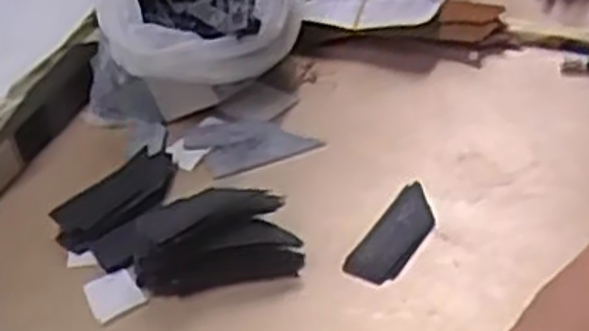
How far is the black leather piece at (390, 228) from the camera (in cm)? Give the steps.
Edge pixels: (421, 184), (348, 274)
Actual span ≈ 5.9 cm
Span in pixels = √((421 - 348)² + (274 - 184)²) = 116 px
Focal length ≈ 970 px
Distance from the camera = focal length × actual span / span in pixels = 970 × 5.9 / 116 = 49.3 cm
